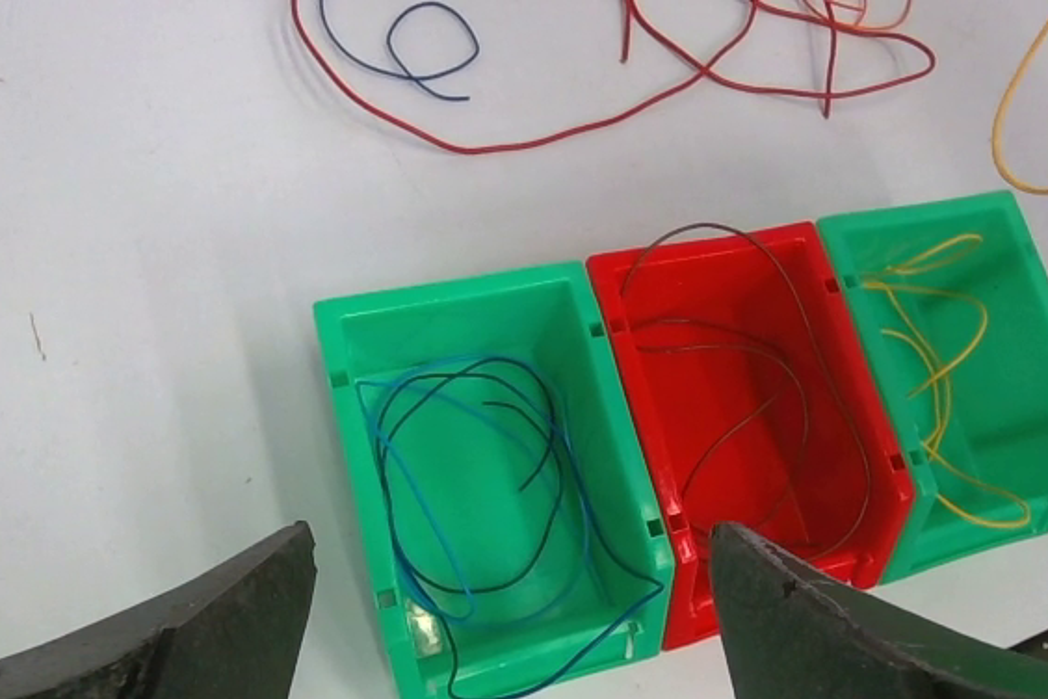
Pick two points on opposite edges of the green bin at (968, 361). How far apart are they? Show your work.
Physical size ≈ 18.3 cm
Opposite edges: (940, 202), (1002, 546)
Size in the image = √((1002 - 940)² + (546 - 202)²) = 350 px
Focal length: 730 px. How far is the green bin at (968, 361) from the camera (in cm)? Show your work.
Depth = focal length × physical size / size in the image = 730 × 18.3 / 350 = 38.2 cm
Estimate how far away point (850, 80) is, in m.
0.478
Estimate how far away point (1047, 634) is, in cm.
41.4
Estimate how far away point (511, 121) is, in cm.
42.4
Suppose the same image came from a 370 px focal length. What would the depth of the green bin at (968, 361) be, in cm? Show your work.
Depth = focal length × physical size / size in the image = 370 × 18.3 / 350 = 19.3 cm
